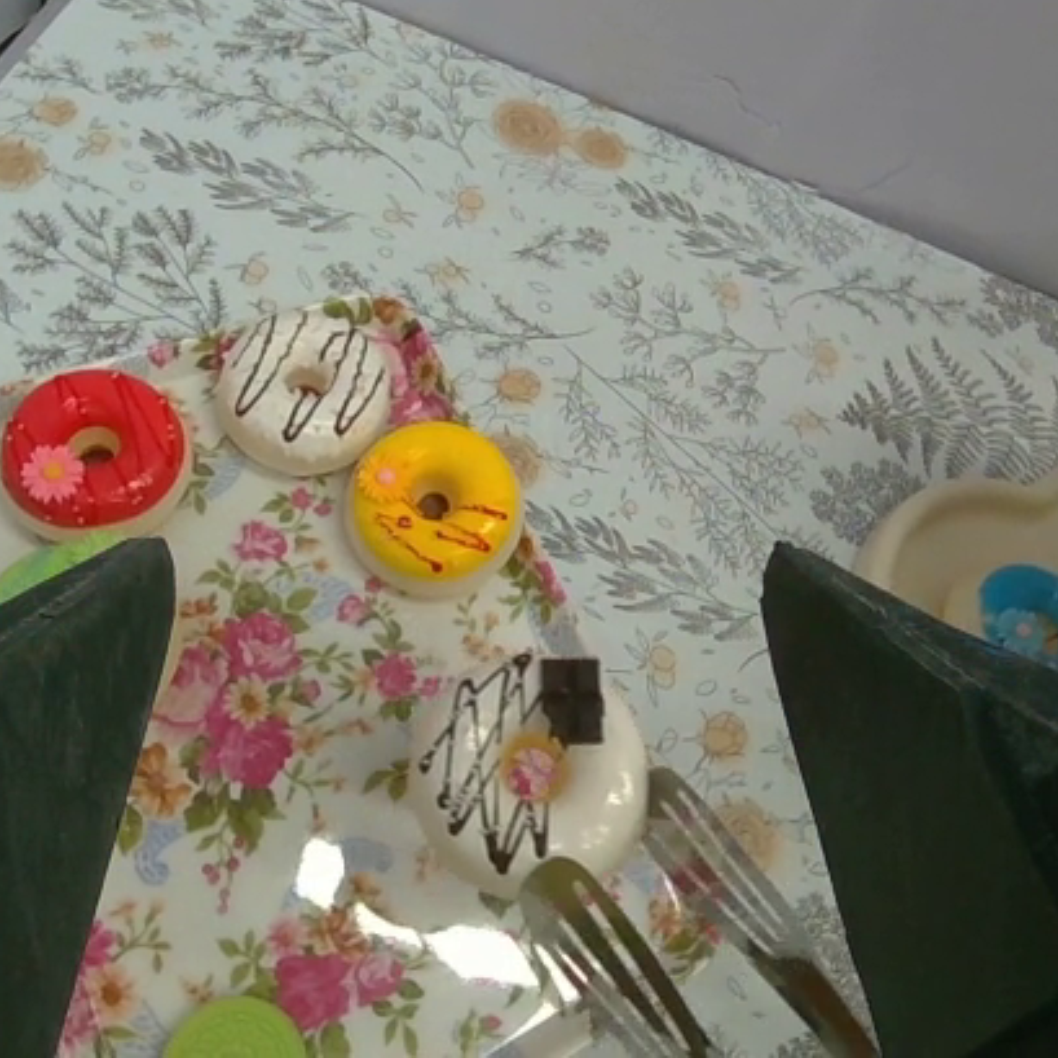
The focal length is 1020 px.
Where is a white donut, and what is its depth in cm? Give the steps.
Position in the image: (306, 378)
Opposite edges: (215, 393), (389, 393)
Size in pixels = 389 - 215 = 174 px
Real size ≈ 6.7 cm
Depth = focal length * real size / size in pixels = 1020 * 6.7 / 174 = 39.3 cm
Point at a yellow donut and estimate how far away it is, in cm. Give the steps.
Position in the image: (433, 516)
Opposite edges: (347, 509), (521, 509)
Size in pixels = 521 - 347 = 174 px
Real size ≈ 6.5 cm
Depth = focal length * real size / size in pixels = 1020 * 6.5 / 174 = 38.1 cm
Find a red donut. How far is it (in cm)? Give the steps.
Position in the image: (94, 451)
Opposite edges: (1, 451), (187, 451)
Size in pixels = 187 - 1 = 186 px
Real size ≈ 6.4 cm
Depth = focal length * real size / size in pixels = 1020 * 6.4 / 186 = 35.1 cm
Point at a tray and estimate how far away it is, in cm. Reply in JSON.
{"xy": [272, 870], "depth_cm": 34.0}
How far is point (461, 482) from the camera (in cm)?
39.0
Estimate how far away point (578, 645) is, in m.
0.396
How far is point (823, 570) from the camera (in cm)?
12.9
